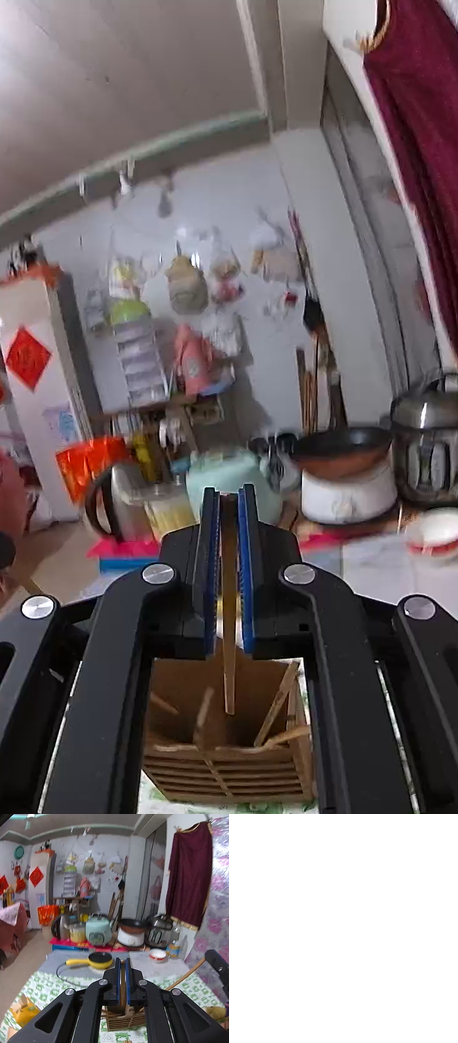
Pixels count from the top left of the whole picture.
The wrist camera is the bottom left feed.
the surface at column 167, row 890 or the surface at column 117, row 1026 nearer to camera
That's the surface at column 117, row 1026.
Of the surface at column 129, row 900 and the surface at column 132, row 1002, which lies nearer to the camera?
It looks like the surface at column 132, row 1002 is nearer.
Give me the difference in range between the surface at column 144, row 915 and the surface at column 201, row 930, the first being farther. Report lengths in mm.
Just about 1807 millimetres.
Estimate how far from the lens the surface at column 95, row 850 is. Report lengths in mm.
1862 millimetres, roughly.
